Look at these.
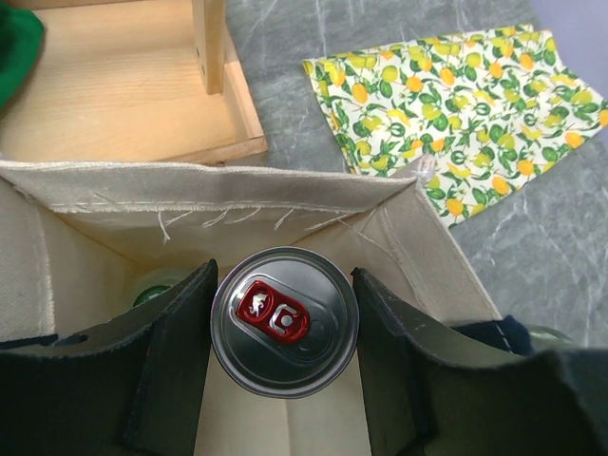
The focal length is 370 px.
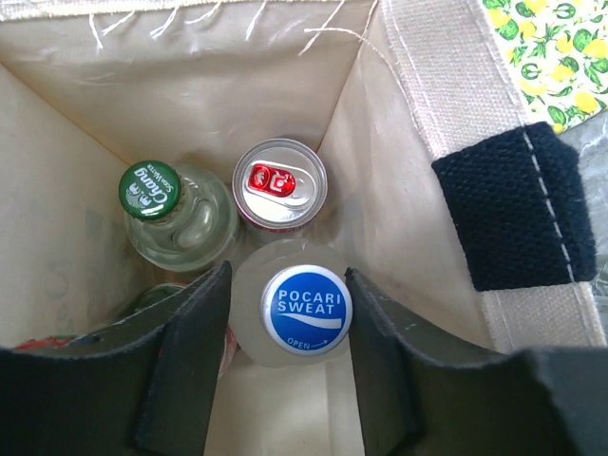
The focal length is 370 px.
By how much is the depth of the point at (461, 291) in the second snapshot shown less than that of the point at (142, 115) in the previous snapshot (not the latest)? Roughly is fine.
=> 260 millimetres.
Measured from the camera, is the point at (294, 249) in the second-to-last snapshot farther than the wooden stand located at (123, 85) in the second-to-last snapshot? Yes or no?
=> No.
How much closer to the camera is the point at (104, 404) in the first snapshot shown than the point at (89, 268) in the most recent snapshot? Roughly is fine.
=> 107 millimetres.
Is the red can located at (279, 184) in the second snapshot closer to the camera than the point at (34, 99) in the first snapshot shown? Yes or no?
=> Yes.
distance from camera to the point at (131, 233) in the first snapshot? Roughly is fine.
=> 158 millimetres.
